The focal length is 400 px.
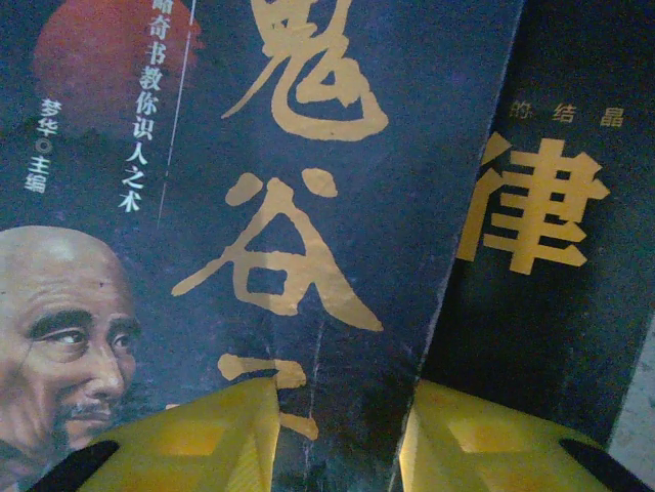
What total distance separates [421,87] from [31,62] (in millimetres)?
93

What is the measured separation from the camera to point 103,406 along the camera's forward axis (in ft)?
0.322

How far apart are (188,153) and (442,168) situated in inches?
2.13

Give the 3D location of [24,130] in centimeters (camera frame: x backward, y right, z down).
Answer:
(-9.9, -7.6, -3.0)

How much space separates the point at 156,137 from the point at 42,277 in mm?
46

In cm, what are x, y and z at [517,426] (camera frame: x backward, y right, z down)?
(-6.7, 3.2, 3.0)

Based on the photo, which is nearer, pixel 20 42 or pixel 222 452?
pixel 222 452

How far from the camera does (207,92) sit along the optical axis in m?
0.086

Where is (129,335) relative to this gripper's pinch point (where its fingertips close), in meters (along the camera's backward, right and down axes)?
(-0.003, -0.049, -0.014)

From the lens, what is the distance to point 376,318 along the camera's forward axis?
0.257ft

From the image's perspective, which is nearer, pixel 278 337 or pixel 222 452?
pixel 222 452

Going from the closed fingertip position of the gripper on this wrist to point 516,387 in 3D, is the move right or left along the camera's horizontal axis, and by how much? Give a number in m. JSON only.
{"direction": "right", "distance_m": 0.036}

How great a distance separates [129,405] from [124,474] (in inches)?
1.79

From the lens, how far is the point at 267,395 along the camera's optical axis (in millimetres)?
83

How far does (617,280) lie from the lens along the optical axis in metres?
0.075

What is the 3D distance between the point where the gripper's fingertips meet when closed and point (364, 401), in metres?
0.014

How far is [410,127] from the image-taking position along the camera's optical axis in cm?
7.4

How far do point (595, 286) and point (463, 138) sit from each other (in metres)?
0.038

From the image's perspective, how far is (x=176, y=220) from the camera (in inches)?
3.55

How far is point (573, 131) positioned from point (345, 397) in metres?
0.067

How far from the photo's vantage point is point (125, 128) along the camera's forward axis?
0.091 meters

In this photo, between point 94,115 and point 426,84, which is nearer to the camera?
point 426,84

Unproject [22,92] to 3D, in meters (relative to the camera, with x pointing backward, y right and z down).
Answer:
(-0.098, -0.076, -0.039)

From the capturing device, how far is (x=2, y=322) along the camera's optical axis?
9.8 cm
